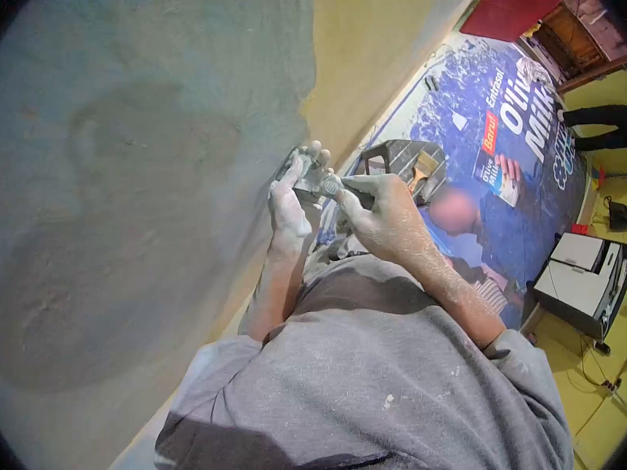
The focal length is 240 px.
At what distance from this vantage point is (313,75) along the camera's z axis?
0.227m

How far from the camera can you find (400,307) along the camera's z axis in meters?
0.265

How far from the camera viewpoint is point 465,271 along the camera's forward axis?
134.6 cm

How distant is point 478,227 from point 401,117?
85.4 cm

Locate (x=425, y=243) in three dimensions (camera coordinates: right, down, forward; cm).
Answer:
(10.8, 0.8, 21.4)

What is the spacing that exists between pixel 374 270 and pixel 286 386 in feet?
0.720

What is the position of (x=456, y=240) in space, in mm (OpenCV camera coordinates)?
(906, 33, 1334)

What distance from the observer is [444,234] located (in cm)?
133.9

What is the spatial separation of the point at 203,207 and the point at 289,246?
134mm

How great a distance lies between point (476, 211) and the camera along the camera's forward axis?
4.200 feet

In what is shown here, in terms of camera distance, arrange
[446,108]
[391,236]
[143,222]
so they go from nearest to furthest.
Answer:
[143,222]
[391,236]
[446,108]

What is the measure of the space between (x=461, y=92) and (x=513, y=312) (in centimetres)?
175.3

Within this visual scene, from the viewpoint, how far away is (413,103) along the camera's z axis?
1.257m

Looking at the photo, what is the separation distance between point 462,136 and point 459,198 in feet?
1.419

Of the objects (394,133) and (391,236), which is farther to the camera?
(394,133)

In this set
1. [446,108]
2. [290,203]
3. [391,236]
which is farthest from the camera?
[446,108]

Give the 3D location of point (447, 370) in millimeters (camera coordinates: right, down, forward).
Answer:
(118, 120, 164)

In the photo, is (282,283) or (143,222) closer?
(143,222)

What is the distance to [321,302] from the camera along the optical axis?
32.9cm

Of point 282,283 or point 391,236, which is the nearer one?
point 391,236

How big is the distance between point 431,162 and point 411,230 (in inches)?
31.61

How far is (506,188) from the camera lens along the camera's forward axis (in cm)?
127.1

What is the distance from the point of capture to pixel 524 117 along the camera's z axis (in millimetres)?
1182
